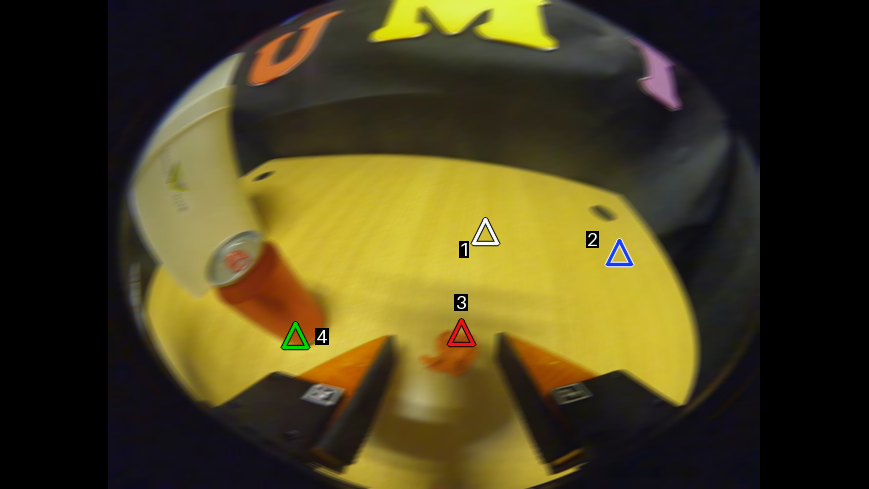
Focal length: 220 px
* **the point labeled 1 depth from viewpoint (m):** 0.283
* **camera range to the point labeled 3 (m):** 0.172
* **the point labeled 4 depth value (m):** 0.132
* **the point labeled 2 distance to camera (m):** 0.266
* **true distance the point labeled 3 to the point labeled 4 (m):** 0.140
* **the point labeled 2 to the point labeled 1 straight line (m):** 0.242
